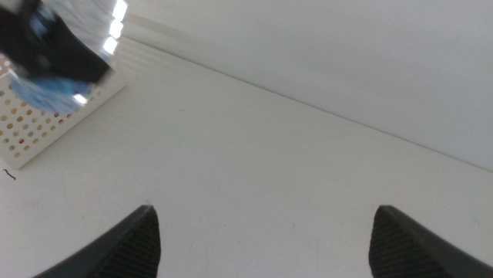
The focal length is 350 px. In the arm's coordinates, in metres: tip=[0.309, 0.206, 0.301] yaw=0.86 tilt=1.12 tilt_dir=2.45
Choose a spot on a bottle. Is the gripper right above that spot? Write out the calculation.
Bottle: at (58, 73)
Spot straight below the gripper: below the image
Error right in the image ≈ -0.156 m
Error up in the image ≈ 0.165 m
Image right, in the arm's axes = (cos(yaw), sin(yaw)) = (cos(0.86), sin(0.86)) = (0.652, 0.758)
Image up, in the arm's axes = (-sin(yaw), cos(yaw)) = (-0.758, 0.652)
Move = error right × image right + error up × image up = -0.156 × (0.652, 0.758) + 0.165 × (-0.758, 0.652) = (-0.227, -0.011) m
Target = tip + move = (0.309, 0.206) + (-0.227, -0.011) = (0.082, 0.195) m
Length of the move = √((-0.227)² + (-0.011)²) = 0.227 m
Lined up (within 0.02 m)? 0.227 ≥ 0.02, so no
